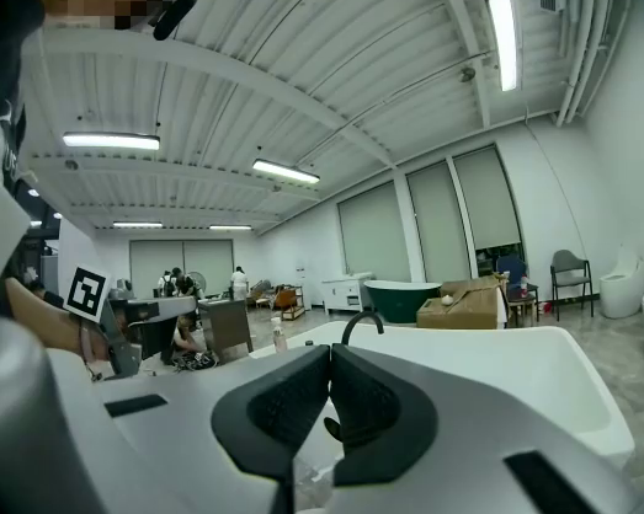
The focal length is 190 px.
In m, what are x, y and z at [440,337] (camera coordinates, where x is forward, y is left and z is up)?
(0.826, -0.612, -0.428)

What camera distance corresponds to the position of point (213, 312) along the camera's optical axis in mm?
2087

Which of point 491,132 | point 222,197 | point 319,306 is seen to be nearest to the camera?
point 491,132

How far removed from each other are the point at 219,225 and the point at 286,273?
2.48 m

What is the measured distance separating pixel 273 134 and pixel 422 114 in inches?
86.04

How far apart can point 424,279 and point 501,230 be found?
1.55 metres

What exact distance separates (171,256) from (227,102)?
5.23 metres

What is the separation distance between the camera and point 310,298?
5271 mm

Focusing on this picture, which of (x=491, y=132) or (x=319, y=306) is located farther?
(x=319, y=306)

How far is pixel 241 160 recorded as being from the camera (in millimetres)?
2837

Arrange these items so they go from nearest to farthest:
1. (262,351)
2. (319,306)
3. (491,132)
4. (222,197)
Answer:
1. (262,351)
2. (491,132)
3. (222,197)
4. (319,306)

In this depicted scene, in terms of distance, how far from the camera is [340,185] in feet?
13.36

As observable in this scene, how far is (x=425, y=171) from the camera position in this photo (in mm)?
2988

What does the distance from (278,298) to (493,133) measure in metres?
5.90

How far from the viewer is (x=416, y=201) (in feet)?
10.40

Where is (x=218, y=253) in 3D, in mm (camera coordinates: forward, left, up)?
(5640, 3331, 91)

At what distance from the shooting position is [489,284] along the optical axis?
4.284ft

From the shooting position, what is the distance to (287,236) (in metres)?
5.77

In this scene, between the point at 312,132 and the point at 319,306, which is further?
the point at 319,306

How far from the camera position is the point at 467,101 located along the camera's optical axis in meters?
1.66

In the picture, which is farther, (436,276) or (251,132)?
(436,276)

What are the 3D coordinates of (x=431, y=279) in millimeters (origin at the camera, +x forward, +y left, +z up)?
(3033, -1969, -419)

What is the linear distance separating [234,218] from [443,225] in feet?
16.91
